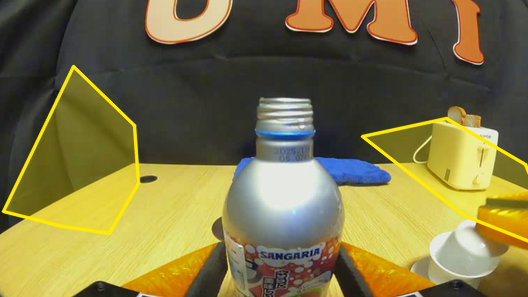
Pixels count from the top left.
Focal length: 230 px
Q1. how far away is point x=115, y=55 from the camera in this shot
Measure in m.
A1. I'd say 0.47 m.

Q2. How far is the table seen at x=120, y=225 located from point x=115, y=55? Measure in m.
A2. Looks like 0.50 m.

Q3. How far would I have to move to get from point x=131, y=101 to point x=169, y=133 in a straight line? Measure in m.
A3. roughly 0.15 m

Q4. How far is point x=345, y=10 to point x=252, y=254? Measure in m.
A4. Straight line: 0.57 m.

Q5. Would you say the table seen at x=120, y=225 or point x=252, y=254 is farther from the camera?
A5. The table seen at x=120, y=225, it's more distant.

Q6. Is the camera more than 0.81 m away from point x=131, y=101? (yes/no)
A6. No

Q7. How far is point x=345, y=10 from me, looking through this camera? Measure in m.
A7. Around 0.41 m.

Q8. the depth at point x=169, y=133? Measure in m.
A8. Close to 0.54 m.

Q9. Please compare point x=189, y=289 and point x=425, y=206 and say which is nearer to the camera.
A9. Point x=189, y=289 is the nearer one.

